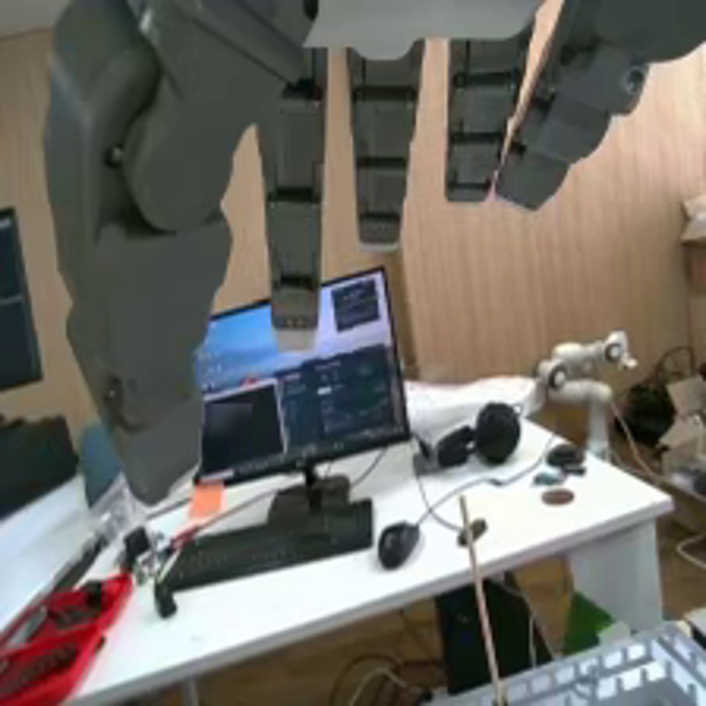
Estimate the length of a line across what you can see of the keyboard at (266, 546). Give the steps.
Actual size ≈ 43.1 cm
Edges: (171, 567), (371, 524)
Size in the image = √((371 - 171)² + (567 - 524)²) = 205 px
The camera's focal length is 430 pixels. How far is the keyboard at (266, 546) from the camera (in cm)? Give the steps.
Depth = focal length × actual size / size in the image = 430 × 43.1 / 205 = 90.4 cm
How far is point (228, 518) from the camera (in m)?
1.096
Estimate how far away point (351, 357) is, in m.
1.040
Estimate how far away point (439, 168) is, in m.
2.585
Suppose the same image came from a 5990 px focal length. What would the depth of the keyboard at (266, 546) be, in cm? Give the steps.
Depth = focal length × actual size / size in the image = 5990 × 43.1 / 205 = 1259.4 cm
